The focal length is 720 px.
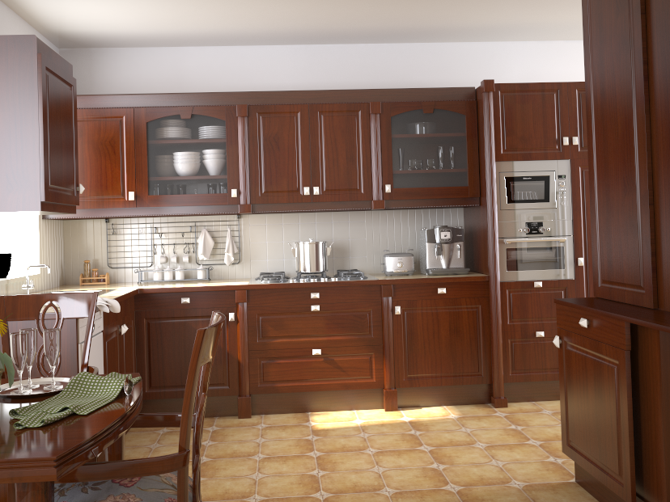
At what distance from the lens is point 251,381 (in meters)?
4.44

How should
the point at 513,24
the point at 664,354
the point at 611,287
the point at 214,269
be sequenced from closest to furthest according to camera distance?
the point at 664,354 → the point at 611,287 → the point at 513,24 → the point at 214,269

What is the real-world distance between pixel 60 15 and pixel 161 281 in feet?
5.98

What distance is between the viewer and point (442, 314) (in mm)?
4516

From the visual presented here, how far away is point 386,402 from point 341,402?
0.93ft

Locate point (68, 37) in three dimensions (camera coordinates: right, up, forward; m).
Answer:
(-1.74, 1.40, 4.58)

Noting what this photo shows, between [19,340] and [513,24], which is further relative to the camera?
[513,24]

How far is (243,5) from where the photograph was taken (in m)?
4.05

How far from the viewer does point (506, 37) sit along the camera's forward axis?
16.3 feet

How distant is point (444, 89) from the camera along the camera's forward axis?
4617 millimetres

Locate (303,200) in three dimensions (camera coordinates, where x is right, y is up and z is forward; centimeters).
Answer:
(-20, 32, 455)

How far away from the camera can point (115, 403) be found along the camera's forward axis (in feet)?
5.34

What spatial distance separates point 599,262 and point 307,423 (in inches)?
77.5

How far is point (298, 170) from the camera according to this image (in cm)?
455

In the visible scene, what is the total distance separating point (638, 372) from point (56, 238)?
366 cm

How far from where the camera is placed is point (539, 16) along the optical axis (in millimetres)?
4494

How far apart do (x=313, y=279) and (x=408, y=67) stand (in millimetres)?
1722

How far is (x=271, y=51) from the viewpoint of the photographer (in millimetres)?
4961

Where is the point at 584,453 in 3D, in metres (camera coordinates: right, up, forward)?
(1.01, -0.82, 2.96)

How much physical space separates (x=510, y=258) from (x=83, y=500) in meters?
3.48

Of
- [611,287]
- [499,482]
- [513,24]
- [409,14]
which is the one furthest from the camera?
[513,24]

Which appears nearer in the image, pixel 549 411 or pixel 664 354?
pixel 664 354

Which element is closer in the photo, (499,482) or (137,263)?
(499,482)
